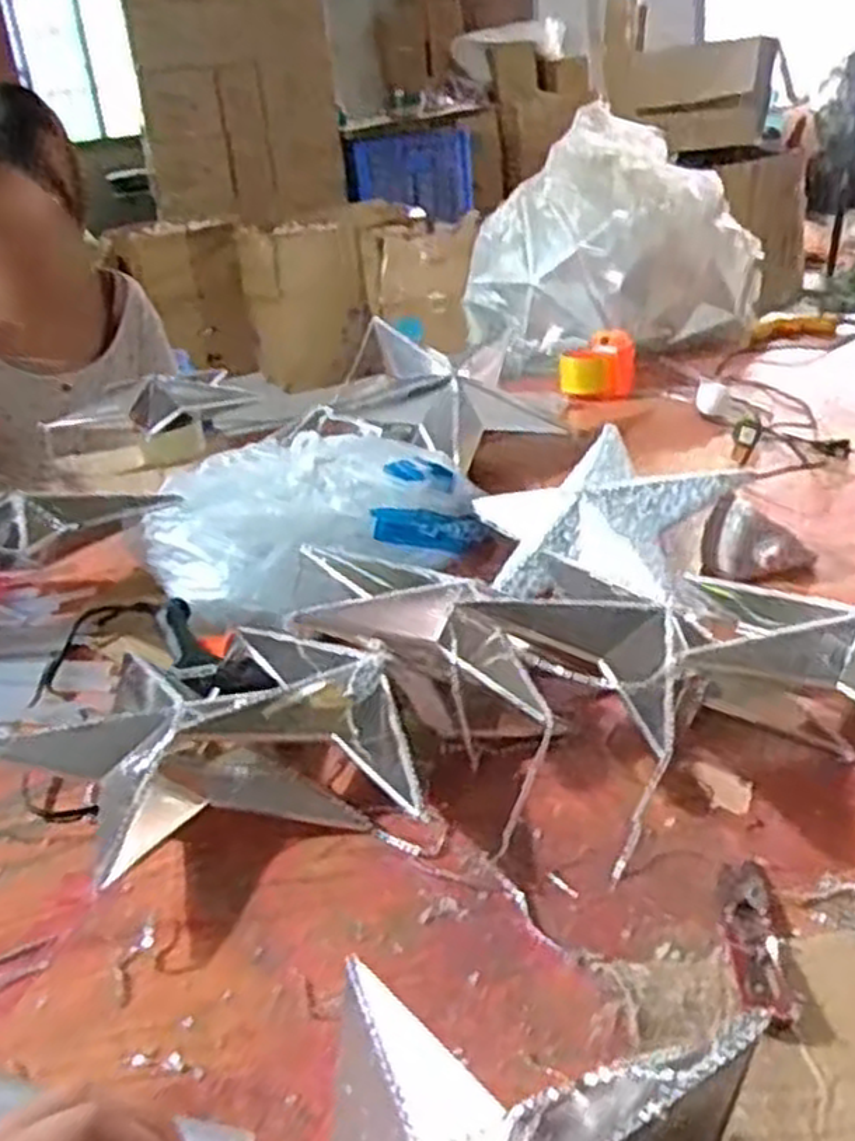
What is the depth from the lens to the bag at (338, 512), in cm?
97.3
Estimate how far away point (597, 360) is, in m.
1.365
